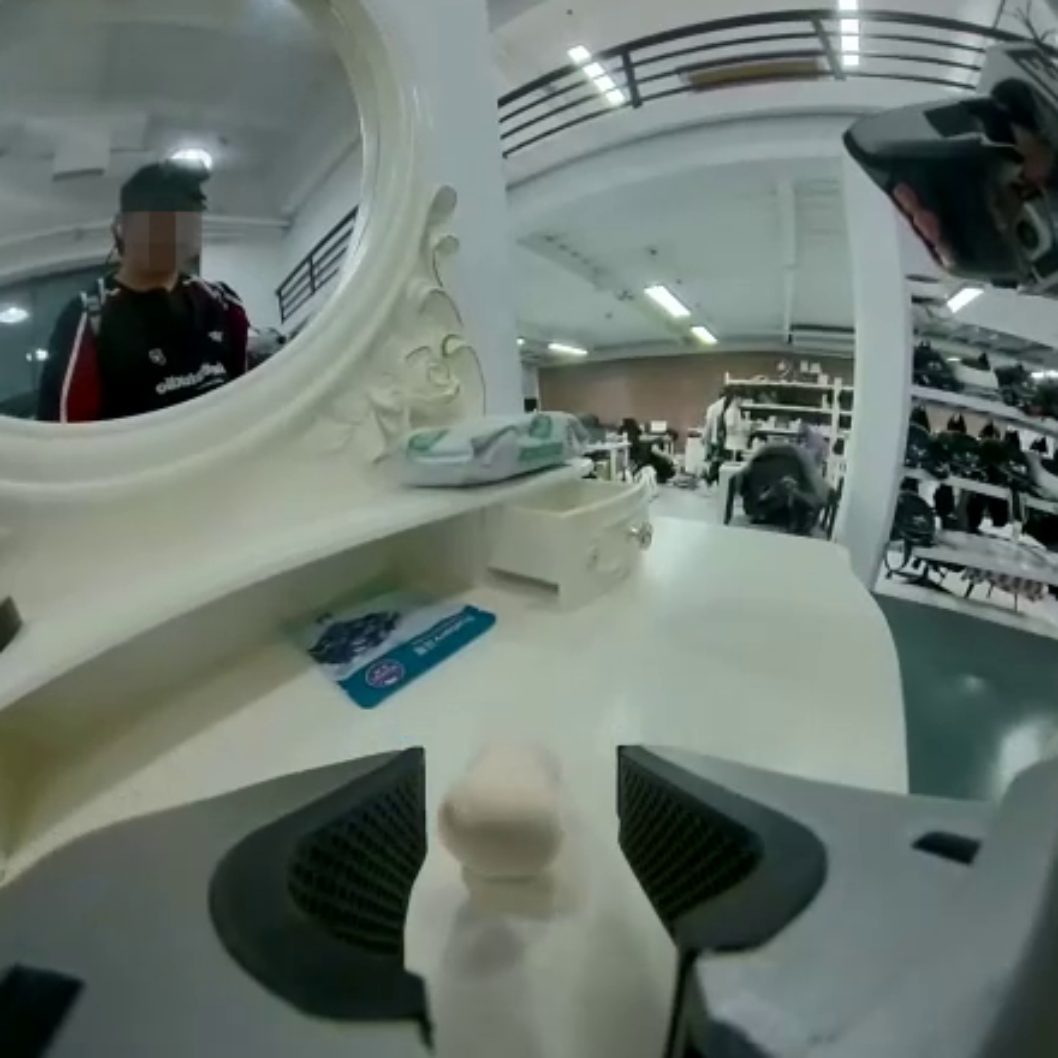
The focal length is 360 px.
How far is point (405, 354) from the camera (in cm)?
30.7
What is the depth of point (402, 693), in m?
0.196
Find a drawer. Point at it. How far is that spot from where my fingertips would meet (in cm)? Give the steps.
Where the fingertips would meet: at (545, 742), depth ≈ 11.0 cm
Drawer: at (575, 537), depth ≈ 25.8 cm
Ahead = object depth - fingertip depth = 25.8 - 11.0 = 14.8 cm
Right of the fingertips ≈ 3.2 cm
Down from the fingertips ≈ -8.1 cm
Straight-line distance = √(ahead² + right² + down²) = √(14.8² + 3.2² + (-8.1)²) = 17.2 cm
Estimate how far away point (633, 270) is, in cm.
304.4
